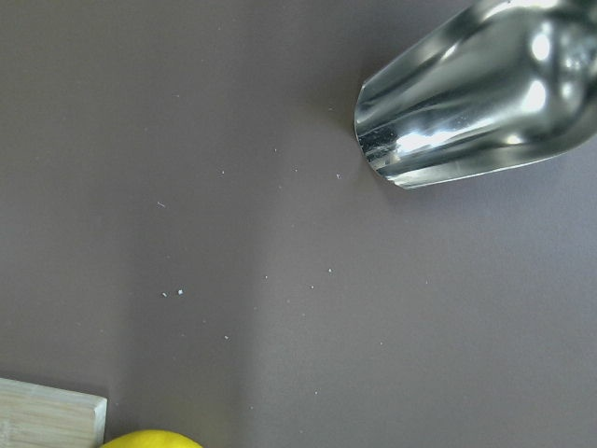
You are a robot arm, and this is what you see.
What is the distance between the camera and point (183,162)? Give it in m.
0.286
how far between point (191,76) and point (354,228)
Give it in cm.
14.5
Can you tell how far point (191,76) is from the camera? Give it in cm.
28.0
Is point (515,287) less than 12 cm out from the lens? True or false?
False
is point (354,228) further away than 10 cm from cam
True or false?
True
